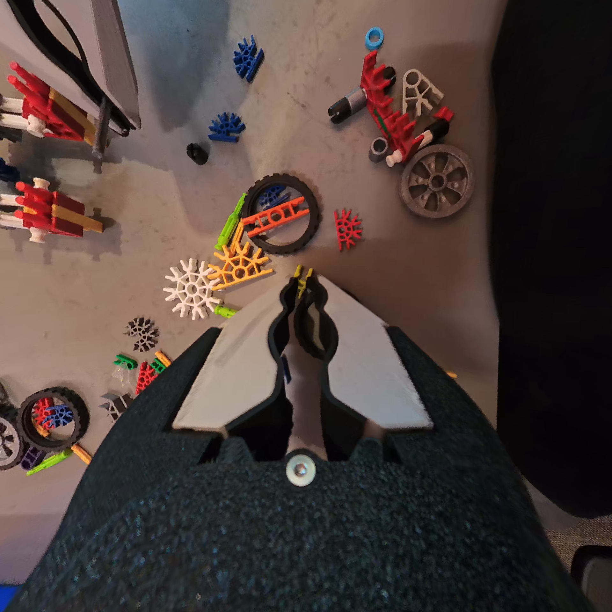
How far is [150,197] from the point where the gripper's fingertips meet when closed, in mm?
113

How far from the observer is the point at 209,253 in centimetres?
16.2

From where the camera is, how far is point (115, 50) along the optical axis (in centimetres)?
10.4

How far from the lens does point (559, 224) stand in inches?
4.35

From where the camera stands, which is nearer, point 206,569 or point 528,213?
point 206,569

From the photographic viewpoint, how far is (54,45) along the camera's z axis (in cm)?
10.2

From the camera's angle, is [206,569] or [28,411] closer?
[206,569]

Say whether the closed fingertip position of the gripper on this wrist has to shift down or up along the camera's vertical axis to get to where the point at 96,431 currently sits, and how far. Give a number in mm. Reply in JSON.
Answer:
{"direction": "down", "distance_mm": 104}

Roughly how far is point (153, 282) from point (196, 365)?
115 mm

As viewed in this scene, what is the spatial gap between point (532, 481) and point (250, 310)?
11.37 inches

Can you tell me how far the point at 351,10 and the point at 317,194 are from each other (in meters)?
0.099

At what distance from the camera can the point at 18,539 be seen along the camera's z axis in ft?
0.644

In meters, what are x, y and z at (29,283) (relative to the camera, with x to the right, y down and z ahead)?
(-0.190, -0.015, 0.176)

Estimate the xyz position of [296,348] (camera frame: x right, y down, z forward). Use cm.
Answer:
(-0.6, 2.7, 16.2)

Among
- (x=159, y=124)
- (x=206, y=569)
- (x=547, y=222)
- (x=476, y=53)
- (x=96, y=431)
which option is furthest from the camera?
(x=96, y=431)

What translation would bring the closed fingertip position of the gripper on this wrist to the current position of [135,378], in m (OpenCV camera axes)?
(-0.116, 0.065, 0.023)

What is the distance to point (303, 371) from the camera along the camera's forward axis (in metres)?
0.163

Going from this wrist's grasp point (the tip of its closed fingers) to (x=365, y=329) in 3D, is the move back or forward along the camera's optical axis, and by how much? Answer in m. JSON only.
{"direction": "back", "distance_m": 0.057}

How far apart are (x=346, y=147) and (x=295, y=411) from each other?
163 millimetres

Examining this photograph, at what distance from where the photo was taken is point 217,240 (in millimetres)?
161

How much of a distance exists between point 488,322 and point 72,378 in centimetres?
27.4

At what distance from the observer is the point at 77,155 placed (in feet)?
0.541

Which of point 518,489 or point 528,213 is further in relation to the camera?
point 528,213

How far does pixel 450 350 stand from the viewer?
0.153 meters

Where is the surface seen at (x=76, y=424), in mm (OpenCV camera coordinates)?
(-156, 81, 175)

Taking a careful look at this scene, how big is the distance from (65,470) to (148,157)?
227 mm

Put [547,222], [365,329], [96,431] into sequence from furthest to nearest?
[96,431] > [547,222] > [365,329]
